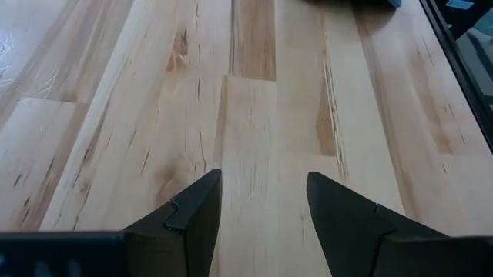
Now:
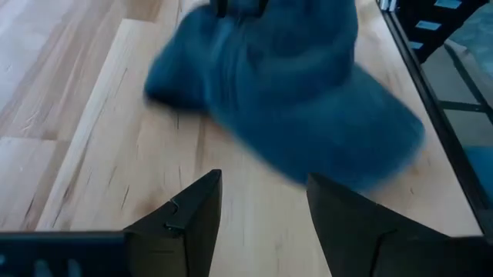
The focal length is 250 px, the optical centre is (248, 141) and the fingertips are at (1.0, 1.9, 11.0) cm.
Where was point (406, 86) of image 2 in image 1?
[439, 64]
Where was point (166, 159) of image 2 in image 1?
[187, 123]
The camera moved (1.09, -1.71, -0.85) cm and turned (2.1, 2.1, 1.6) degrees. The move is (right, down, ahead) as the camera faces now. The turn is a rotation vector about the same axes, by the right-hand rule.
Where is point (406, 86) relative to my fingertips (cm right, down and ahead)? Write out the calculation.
In image 1: (439, 64)
Lens distortion: small
Without the rotation = (439, 64) rotated by (-2.1, -2.1, -1.6) degrees = (421, 71)
Disparity in x = 421 - 406 = 15 px
Pixels from centre = 421 - 248 = 173 px
Depth = (focal length * move right - pixels from centre * move ahead) / disparity = (250 * 1.09 - 173 * (-0.85)) / 15 = (272.5 - (-147.05)) / 15 = 419.55 / 15 = 28.0 cm
Right of the camera ~ 17.9 cm
Down from the camera ~ -6.2 cm
From the fingertips = (right, down, depth) - fingertips = (17.9, -6.2, 28.0) - (1.0, 1.9, 11.0) = (16.9, -8.1, 17.0) cm
Would closing now pinch that exact spot? no
